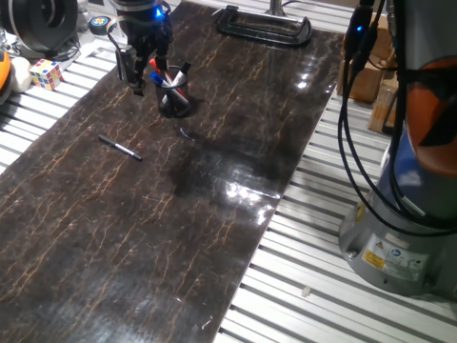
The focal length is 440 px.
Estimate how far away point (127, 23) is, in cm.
71.7
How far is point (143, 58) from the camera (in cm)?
76.0
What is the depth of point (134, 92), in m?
0.80
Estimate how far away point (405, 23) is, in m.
0.49
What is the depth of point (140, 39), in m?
0.74
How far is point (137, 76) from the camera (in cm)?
77.0
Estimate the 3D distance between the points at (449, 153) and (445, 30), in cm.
13.4
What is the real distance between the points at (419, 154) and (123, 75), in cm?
48.8
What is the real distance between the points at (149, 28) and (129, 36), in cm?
3.7
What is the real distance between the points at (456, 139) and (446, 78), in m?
0.07
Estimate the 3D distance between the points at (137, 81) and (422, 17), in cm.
47.6
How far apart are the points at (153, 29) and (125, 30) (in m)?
0.05
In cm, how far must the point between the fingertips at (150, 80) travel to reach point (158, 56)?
5.0
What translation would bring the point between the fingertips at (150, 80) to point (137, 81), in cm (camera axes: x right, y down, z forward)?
-1.7, 1.3, -5.5
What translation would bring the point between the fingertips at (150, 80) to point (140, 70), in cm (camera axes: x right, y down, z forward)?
-1.0, -0.3, -6.7
